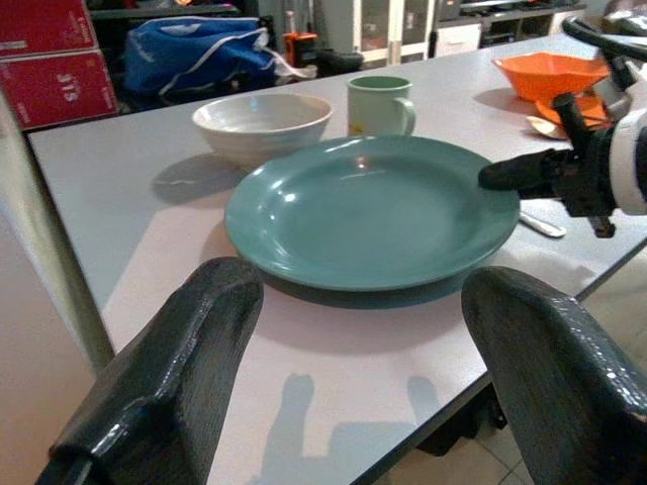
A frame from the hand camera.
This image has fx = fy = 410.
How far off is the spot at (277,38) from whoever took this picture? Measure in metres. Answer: 1.057
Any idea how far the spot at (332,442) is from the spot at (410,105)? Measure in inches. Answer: 14.6
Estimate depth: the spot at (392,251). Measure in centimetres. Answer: 31.0
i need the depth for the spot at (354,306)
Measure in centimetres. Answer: 26.9
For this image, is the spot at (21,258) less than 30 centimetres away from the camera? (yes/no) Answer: yes
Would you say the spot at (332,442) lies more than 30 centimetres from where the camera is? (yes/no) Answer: no
